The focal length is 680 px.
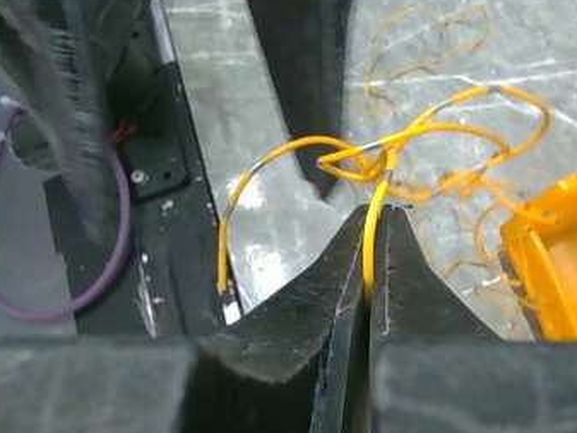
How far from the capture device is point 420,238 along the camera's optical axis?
0.494 m

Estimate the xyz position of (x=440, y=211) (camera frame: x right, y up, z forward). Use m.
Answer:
(0.114, 0.003, 0.496)

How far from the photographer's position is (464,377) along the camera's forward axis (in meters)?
0.033

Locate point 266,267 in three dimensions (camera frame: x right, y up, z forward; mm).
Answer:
(-15, -37, 518)

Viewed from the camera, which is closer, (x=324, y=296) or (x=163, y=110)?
(x=324, y=296)

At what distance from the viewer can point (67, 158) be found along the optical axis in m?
0.143

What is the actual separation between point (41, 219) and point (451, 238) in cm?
32.2

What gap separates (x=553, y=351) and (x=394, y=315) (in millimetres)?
54

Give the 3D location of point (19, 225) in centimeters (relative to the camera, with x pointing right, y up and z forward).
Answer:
(-20.9, -0.5, 57.6)

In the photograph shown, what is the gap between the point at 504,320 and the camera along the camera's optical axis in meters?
0.461

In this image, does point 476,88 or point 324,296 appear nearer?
point 324,296

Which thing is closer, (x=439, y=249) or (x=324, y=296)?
(x=324, y=296)

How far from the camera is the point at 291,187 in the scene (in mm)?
532

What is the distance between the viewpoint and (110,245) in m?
0.547

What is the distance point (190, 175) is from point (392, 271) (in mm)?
463

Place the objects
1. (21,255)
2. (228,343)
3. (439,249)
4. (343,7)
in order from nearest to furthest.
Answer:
1. (228,343)
2. (343,7)
3. (439,249)
4. (21,255)

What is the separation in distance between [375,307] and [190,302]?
442mm

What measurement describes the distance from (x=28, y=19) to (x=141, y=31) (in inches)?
19.56

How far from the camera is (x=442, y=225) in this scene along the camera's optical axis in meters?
0.493

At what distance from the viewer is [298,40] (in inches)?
6.34

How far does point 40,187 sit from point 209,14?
0.201 metres

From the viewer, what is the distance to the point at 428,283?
0.098m

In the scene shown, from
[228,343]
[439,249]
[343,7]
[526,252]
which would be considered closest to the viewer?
[228,343]
